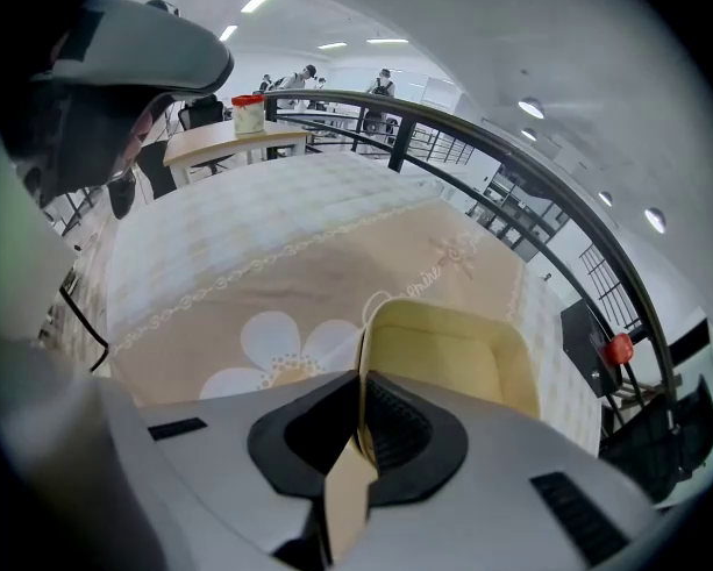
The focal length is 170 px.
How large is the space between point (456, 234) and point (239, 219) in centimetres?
45.5

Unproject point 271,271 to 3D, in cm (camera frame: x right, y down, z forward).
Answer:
(-11.0, -1.8, 21.7)

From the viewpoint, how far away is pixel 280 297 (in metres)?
0.198

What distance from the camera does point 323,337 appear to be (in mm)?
181

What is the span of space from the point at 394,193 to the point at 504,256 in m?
0.340

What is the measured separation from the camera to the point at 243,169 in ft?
1.276

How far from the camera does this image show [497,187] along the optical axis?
472.0cm

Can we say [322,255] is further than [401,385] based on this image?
Yes

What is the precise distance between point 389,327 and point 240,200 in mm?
364

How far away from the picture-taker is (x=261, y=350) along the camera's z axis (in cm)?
16.0

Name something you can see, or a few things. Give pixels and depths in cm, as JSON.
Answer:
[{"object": "white flower", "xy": [285, 345], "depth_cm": 16.8}]

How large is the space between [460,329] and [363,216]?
0.268m

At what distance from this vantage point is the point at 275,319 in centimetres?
18.2

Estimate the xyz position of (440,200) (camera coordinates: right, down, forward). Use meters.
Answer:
(0.257, -0.264, 0.478)

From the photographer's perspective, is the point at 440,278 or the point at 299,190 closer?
the point at 440,278

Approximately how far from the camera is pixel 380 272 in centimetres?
25.2

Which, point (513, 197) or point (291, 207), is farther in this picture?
point (513, 197)

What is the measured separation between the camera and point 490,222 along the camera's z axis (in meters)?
5.719
